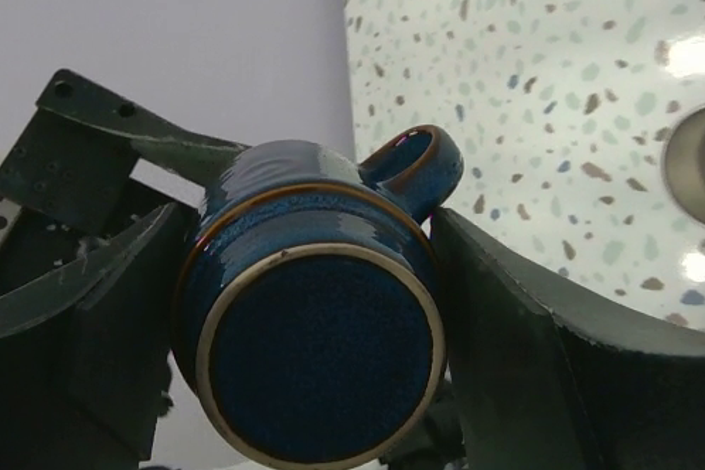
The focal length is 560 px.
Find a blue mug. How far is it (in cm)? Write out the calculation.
Location: (307, 330)
Edges: (178, 283), (438, 306)
Size in pixels = sqrt((438 - 178)**2 + (306 - 283)**2) = 261 px
Real size ~ 5.4 cm
Depth = focal length * real size / size in pixels = 560 * 5.4 / 261 = 11.6 cm
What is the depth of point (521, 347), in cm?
7.8
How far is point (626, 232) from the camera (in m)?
0.47
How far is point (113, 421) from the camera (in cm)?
9.5
